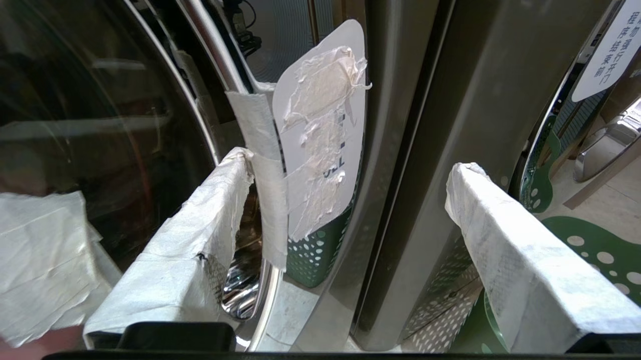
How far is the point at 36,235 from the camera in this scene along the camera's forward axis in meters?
0.098

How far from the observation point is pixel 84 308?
121 mm

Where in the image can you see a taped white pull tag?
(320,145)

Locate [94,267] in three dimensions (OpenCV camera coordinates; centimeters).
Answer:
(-8.0, 3.0, 11.6)

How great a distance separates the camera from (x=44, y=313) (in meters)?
0.110

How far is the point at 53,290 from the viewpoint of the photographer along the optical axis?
109 millimetres

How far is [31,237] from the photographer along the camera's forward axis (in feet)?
0.318

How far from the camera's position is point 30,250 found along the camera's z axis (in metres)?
0.098

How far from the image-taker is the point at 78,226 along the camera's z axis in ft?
0.347

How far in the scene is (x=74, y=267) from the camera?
0.363 feet
